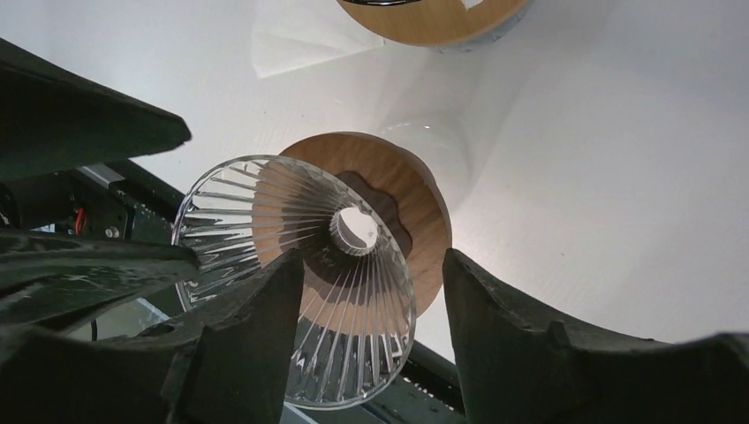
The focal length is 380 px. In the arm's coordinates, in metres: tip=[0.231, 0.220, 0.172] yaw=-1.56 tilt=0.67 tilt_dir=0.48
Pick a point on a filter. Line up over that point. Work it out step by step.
Filter: pixel (266, 207)
Spot straight below the gripper: (389, 237)
Error right in the image ≈ -0.057 m
Error up in the image ≈ 0.011 m
Image right, in the arm's axes = (cos(yaw), sin(yaw)) = (cos(-1.56), sin(-1.56)) = (0.011, -1.000)
Image up, in the arm's axes = (-sin(yaw), cos(yaw)) = (1.000, 0.011)
Move = error right × image right + error up × image up = -0.057 × (0.011, -1.000) + 0.011 × (1.000, 0.011) = (0.010, 0.057) m
New position = tip + move = (0.231, 0.220) + (0.010, 0.057) = (0.241, 0.277) m
Distance to move = √(0.010² + 0.057²) = 0.058 m
Lined up before the move (within 0.02 m)? 0.058 ≥ 0.02, so no
